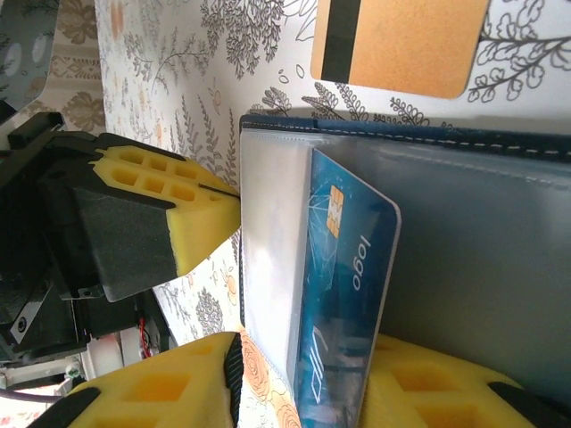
> the point at <196, 115> further than 9 cm from cam
Reply YES or NO.
YES
> Estimate how far the point at <196, 115> lies from the point at <314, 340> in the physical scene. A rough figure will do.
~16 cm
> The point at <314, 340> is how far from the camera? A rough figure will do.
~9 cm
> Which is nearer in depth, the point at <193, 86> or the point at <112, 289>?
the point at <112, 289>
> In this image, which is closer: the point at <406, 188> or the point at <69, 319>?
the point at <406, 188>
> What's the range from the camera to the point at <232, 376>? A rough figure will do.
~8 cm
> What's the spatial distance between the point at <232, 376> and the point at <193, 86>? A rough figure will do.
~17 cm
